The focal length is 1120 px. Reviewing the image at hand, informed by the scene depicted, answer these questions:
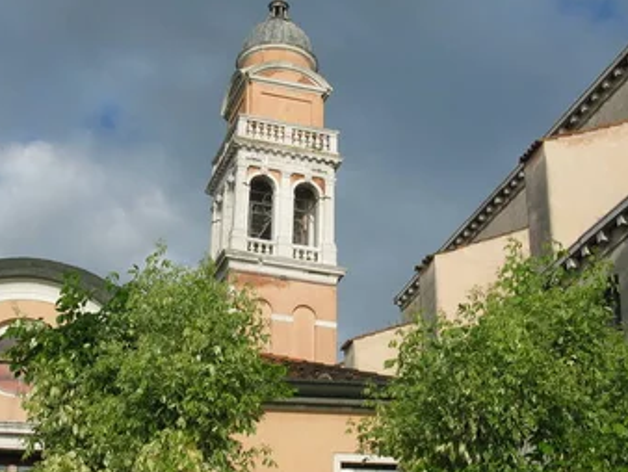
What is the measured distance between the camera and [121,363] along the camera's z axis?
38.2 feet

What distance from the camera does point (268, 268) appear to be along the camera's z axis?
45.8 meters

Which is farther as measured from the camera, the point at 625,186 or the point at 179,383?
the point at 625,186

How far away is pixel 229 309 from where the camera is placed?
12.3m

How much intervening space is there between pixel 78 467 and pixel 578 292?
566cm

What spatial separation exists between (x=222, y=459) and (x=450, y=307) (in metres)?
16.6

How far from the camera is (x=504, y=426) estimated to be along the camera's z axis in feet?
36.8

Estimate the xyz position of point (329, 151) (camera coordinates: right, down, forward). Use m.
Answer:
(0.68, -3.67, 48.99)

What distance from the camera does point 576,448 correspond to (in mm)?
11199

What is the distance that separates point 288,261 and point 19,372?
33315 mm

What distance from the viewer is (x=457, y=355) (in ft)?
38.3

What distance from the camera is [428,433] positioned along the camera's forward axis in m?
11.6

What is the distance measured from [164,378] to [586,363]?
14.5 feet

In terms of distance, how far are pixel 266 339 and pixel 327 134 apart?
37529 mm

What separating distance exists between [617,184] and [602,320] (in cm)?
1221

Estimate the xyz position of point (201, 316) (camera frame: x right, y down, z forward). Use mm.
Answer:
(-1199, 862, 11940)

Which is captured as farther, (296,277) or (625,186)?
(296,277)

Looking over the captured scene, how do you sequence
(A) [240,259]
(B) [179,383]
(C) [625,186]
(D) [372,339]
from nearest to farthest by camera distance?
(B) [179,383]
(C) [625,186]
(D) [372,339]
(A) [240,259]

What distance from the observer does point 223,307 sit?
12.2m

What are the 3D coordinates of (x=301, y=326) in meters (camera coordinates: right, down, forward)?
(-0.49, 3.65, 45.46)

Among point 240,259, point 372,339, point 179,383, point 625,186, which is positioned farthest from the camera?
point 240,259

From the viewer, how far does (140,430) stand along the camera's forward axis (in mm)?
11310
